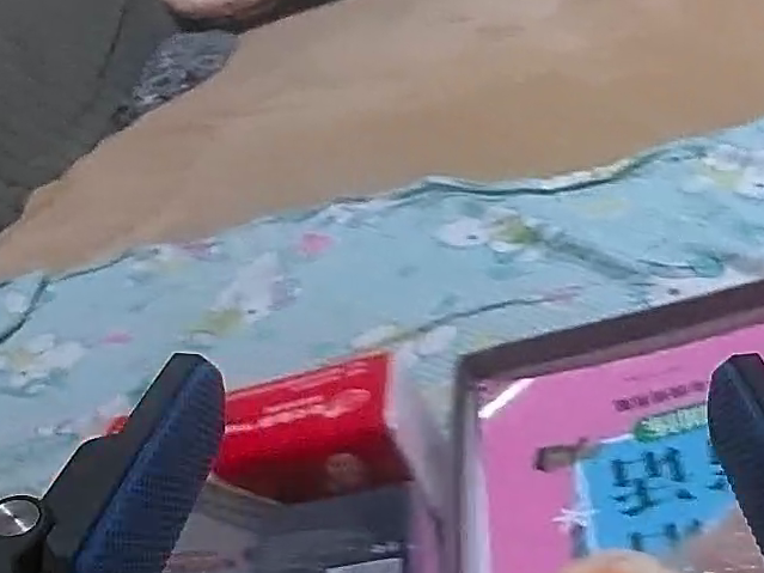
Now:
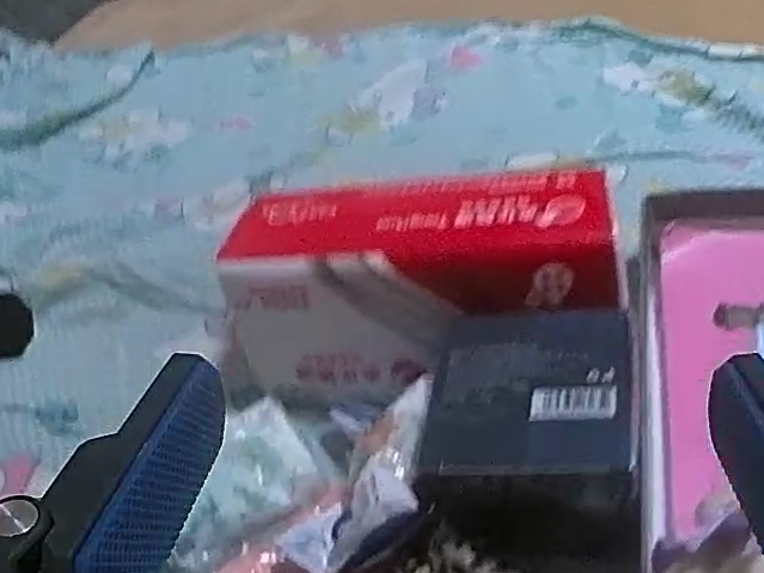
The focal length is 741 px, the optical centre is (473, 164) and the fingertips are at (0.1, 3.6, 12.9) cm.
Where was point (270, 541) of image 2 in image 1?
out of view
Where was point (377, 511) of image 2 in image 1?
out of view
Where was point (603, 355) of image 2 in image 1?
[389, 529]
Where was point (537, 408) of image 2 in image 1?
out of view
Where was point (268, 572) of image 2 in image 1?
out of view
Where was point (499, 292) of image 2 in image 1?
[303, 484]
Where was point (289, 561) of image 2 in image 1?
out of view
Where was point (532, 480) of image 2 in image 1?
out of view
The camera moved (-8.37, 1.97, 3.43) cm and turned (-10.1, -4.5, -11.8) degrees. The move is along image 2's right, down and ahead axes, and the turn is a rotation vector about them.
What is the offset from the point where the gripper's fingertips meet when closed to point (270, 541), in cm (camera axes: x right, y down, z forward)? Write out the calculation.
Match in image 1: out of view, so can't triangulate
Depth ≈ 25.1 cm
Right of the camera ≈ -7.8 cm
Down from the camera ≈ 14.5 cm
From the fingertips = (right, down, depth) − fingertips = (-7.8, 14.5, 25.1) − (0.1, 3.6, 12.9) = (-7.9, 10.9, 12.2) cm
Is that point where the fingertips would close? no
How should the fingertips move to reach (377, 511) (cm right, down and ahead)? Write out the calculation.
Match in image 1: out of view, so can't triangulate
Depth ≈ 21.9 cm
Right of the camera ≈ -3.1 cm
Down from the camera ≈ 11.2 cm
From the fingertips = (right, down, depth) − fingertips = (-3.1, 11.2, 21.9) − (0.1, 3.6, 12.9) = (-3.2, 7.6, 9.0) cm
Is that point where the fingertips would close? no
